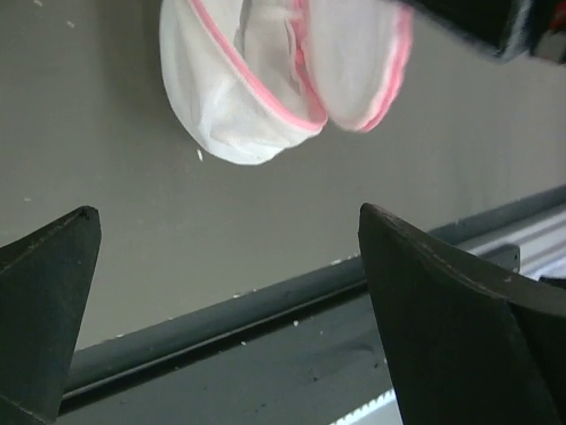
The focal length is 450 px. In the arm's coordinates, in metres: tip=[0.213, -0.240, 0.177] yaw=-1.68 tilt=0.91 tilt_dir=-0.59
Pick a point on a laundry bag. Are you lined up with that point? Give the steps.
Laundry bag: pixel (278, 44)
Spot straight below the gripper: (102, 167)
Gap right in the picture ≈ 0.102 m
Gap up in the picture ≈ 0.079 m
Picture right, in the arm's axes = (cos(yaw), sin(yaw)) = (cos(-1.68), sin(-1.68)) = (-0.109, -0.994)
Picture up, in the arm's axes = (-sin(yaw), cos(yaw)) = (0.994, -0.109)
Move = gap right × picture right + gap up × picture up = 0.102 × (-0.109, -0.994) + 0.079 × (0.994, -0.109) = (0.067, -0.110) m
Goal = tip + move = (0.213, -0.240) + (0.067, -0.110) = (0.280, -0.350) m
Distance to move = √(0.067² + (-0.110)²) = 0.129 m
Lined up (within 0.02 m)? 0.129 ≥ 0.02, so no
